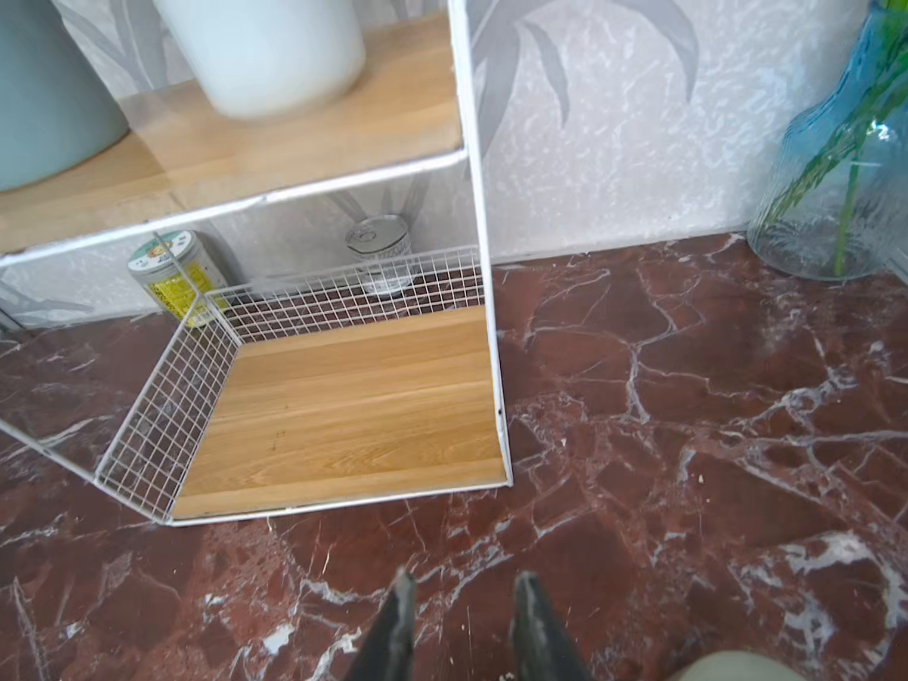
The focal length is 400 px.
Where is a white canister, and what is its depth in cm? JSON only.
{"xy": [275, 55], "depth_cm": 16.1}
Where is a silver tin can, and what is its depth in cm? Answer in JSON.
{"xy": [378, 237], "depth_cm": 47.1}
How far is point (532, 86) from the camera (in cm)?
40.6
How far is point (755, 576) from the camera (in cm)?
26.1
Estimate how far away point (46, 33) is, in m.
0.180
